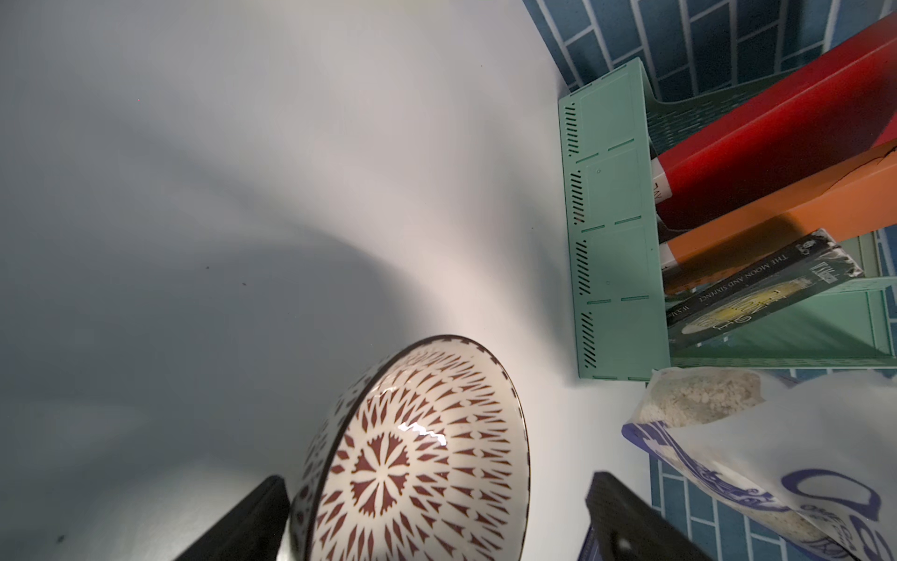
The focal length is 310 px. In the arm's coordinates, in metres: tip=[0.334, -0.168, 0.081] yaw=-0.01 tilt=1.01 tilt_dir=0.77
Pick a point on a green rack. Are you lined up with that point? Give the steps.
Green rack: pixel (608, 283)
Spot straight below the gripper: (340, 446)
Offset right in the picture: about 0.301 m
Offset up in the picture: about 0.107 m
Picture right, in the arm's axes = (cos(yaw), sin(yaw)) = (cos(-0.01), sin(-0.01)) = (1.000, -0.010)
Picture up, in the arm's axes = (-sin(yaw), cos(yaw)) = (0.010, 1.000)
Move = offset right * picture right + offset up * picture up = 0.301 * (1.000, -0.010) + 0.107 * (0.010, 1.000) = (0.302, 0.104) m
Goal = tip + move = (0.334, -0.168) + (0.302, 0.104) = (0.636, -0.064) m
Distance to move = sqrt(0.302^2 + 0.104^2) = 0.319 m
Lined up (within 0.02 m)? 0.319 >= 0.02, so no
